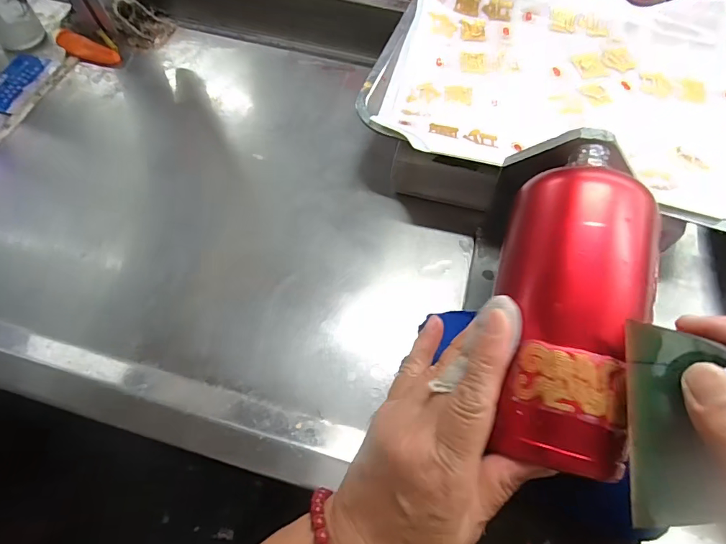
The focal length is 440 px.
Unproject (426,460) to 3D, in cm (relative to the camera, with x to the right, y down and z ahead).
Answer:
(3.0, 8.8, 20.4)

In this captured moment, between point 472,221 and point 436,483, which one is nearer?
point 436,483

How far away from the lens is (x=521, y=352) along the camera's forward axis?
221 mm

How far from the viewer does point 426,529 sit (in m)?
0.20

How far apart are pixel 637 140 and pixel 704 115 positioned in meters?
0.08

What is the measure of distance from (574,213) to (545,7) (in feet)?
1.05

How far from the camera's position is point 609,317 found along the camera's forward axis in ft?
0.74

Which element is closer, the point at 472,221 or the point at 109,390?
the point at 109,390

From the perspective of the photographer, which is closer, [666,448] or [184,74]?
[666,448]

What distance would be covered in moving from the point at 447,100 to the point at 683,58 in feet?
0.83

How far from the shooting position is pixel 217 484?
65.4cm

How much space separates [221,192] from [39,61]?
249 mm

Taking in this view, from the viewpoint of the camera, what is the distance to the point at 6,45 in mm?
521

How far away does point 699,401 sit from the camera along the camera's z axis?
0.18 meters

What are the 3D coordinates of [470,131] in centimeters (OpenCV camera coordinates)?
(9.5, -12.3, 37.3)

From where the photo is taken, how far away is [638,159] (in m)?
0.37

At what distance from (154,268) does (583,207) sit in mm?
542

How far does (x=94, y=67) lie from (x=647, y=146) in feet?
1.92

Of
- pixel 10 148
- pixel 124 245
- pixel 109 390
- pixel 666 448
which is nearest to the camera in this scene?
pixel 666 448

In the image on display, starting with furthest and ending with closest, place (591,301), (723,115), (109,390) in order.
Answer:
(723,115) → (109,390) → (591,301)

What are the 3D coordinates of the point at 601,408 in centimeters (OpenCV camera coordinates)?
(11.4, 6.5, 20.3)

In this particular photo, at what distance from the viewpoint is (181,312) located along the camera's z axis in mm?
616

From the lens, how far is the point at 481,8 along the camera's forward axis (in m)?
0.46
